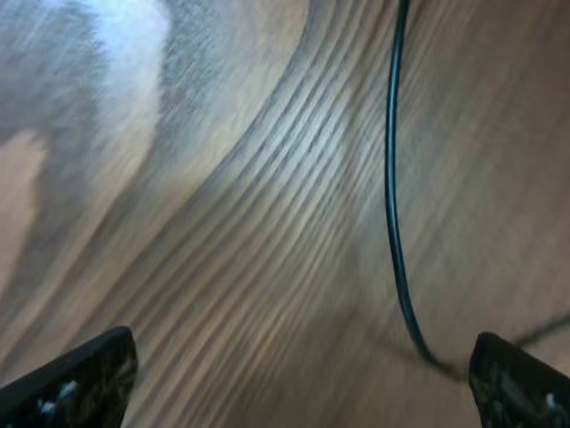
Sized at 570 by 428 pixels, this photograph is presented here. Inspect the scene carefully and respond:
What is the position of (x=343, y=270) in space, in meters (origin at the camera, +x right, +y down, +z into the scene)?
(0.025, 0.023, 0.159)

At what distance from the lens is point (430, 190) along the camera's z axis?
0.16 meters

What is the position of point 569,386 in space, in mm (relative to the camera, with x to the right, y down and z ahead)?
(49, 30, 63)

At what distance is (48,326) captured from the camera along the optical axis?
148 mm

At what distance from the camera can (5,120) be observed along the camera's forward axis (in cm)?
14.3

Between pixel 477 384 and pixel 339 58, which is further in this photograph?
pixel 339 58

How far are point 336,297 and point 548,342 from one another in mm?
106

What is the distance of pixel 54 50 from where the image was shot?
0.467 feet

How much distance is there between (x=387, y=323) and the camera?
0.532ft

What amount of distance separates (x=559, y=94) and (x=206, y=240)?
0.551 ft

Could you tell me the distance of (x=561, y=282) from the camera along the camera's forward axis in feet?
0.56

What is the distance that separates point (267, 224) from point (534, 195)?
121mm

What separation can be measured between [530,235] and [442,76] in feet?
0.27

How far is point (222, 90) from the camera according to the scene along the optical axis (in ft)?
0.49

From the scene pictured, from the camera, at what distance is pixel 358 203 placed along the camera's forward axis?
158 millimetres

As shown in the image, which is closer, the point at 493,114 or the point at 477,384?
the point at 477,384

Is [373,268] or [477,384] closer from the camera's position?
[477,384]
